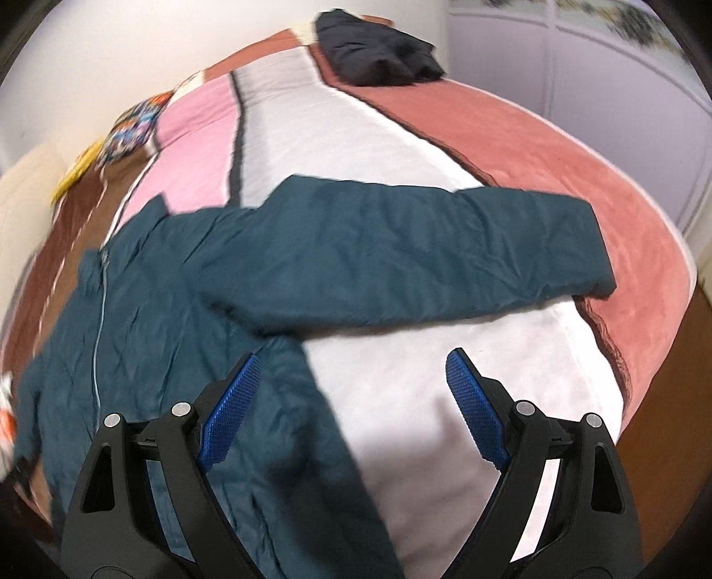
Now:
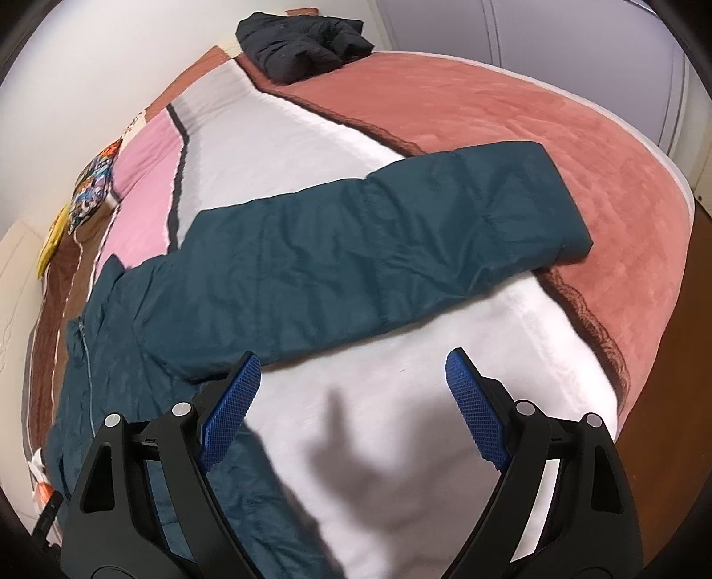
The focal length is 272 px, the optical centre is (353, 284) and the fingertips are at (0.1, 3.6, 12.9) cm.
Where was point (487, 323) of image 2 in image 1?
[539, 327]
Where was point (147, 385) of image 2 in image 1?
[193, 331]
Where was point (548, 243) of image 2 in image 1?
[589, 277]
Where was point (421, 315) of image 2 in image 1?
[499, 309]
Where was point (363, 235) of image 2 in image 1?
[455, 238]
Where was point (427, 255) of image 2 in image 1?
[503, 265]
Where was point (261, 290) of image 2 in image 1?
[360, 259]
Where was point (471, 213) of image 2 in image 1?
[537, 242]
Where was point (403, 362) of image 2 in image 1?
[478, 346]
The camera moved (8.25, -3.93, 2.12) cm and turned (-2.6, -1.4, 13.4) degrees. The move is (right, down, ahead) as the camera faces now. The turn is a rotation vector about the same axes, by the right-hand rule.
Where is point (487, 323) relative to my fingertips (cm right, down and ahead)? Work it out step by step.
Match in image 1: (539, 327)
Lens distortion: too large to triangulate
Depth ≈ 17.6 cm
Right of the camera ≈ 9.6 cm
Down from the camera ≈ 2.8 cm
Offset = (right, down, depth) - fingertips = (9.6, 2.8, 17.6) - (0.1, 3.6, 12.9) = (9.5, -0.8, 4.7) cm
Between the fingers? no
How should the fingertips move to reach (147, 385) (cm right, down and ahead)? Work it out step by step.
Match in image 1: (193, 331)
Lens distortion: too large to triangulate
Depth ≈ 21.4 cm
Right of the camera ≈ -22.1 cm
Down from the camera ≈ 10.8 cm
Offset = (right, down, depth) - fingertips = (-22.1, 10.8, 21.4) - (0.1, 3.6, 12.9) = (-22.2, 7.2, 8.5) cm
Between the fingers? no
